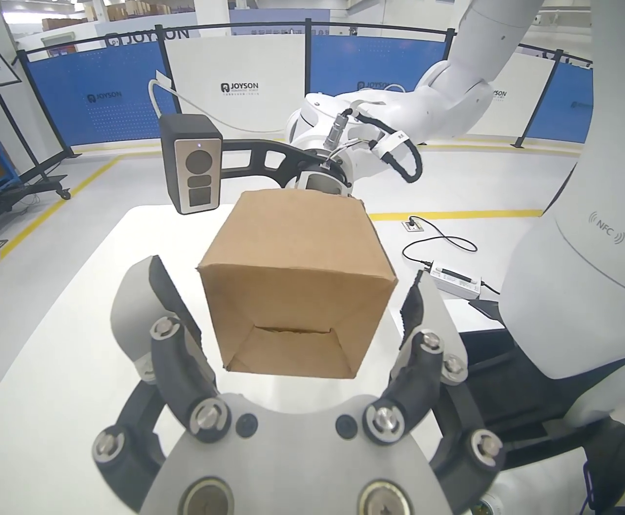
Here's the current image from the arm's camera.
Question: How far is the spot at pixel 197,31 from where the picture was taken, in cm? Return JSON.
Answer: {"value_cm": 215.9}

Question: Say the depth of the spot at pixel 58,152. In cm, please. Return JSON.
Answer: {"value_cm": 260.4}

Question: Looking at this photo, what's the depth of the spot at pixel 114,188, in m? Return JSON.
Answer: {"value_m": 2.070}

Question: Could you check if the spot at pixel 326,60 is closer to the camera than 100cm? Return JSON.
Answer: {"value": false}

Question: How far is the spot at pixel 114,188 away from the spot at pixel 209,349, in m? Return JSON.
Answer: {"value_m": 2.461}

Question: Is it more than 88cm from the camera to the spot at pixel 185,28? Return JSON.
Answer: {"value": true}

